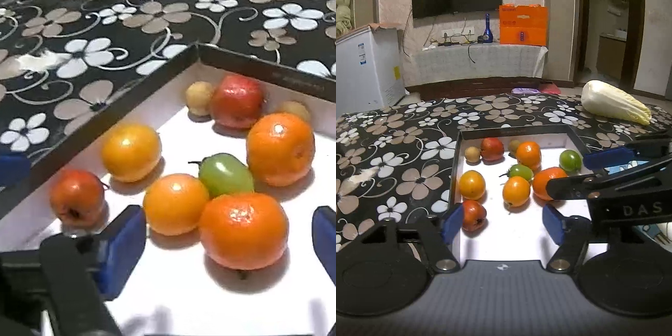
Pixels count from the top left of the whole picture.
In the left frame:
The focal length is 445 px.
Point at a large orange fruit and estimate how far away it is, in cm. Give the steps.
Pixel: (245, 230)
Edges: (198, 231), (288, 231)
Size in pixels = 288 − 198 = 90 px
Physical size ≈ 4.0 cm
Distance from the camera = focal length × physical size ÷ size in pixels = 445 × 4.0 ÷ 90 = 19.8 cm
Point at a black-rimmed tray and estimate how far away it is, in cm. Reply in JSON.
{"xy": [311, 84], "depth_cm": 26.4}
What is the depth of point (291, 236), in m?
0.220
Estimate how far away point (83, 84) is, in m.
0.357
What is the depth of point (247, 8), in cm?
43.9
